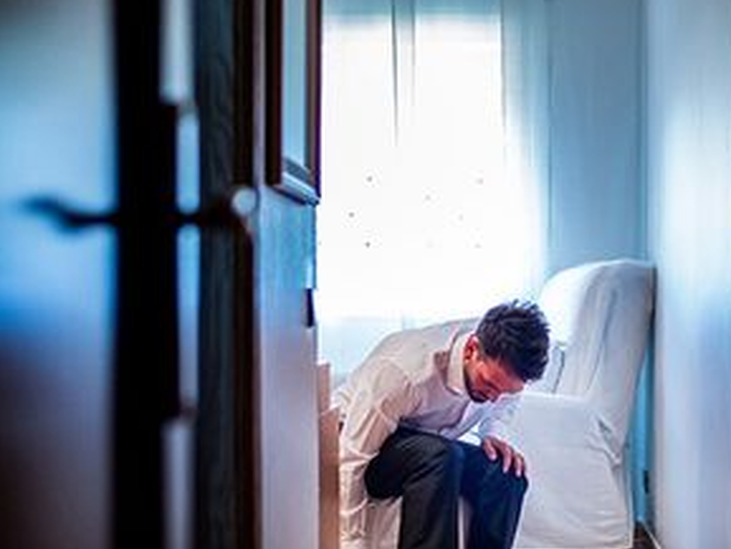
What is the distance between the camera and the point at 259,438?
2.37 m

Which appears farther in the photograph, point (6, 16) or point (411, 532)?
point (411, 532)

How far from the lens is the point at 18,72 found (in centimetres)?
83

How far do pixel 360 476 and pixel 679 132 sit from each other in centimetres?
166

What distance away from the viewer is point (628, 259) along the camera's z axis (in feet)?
19.9

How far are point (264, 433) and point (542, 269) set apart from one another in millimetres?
3816

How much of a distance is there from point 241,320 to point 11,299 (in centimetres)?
147

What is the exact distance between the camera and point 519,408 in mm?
5119

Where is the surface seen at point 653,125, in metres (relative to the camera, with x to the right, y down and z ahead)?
(1.04, -0.54, 5.74)

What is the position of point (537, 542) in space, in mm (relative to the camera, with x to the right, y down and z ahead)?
(565, 883, 5207)

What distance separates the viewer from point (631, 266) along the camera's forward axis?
5463 mm

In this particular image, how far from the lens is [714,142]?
12.7 feet

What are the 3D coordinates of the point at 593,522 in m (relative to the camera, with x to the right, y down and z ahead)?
(0.75, 0.82, 5.22)

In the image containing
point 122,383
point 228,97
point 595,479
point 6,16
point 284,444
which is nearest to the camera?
point 6,16

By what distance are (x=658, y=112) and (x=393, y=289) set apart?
51.7 inches

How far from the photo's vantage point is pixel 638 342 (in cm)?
540

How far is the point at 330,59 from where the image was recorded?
245 inches

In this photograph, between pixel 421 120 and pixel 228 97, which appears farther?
pixel 421 120

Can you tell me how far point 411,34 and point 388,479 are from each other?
2.82 metres

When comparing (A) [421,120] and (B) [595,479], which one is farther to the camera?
(A) [421,120]

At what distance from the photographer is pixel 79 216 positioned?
91cm

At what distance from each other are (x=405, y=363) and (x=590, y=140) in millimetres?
2611

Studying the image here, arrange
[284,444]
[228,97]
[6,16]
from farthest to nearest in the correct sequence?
[284,444] → [228,97] → [6,16]
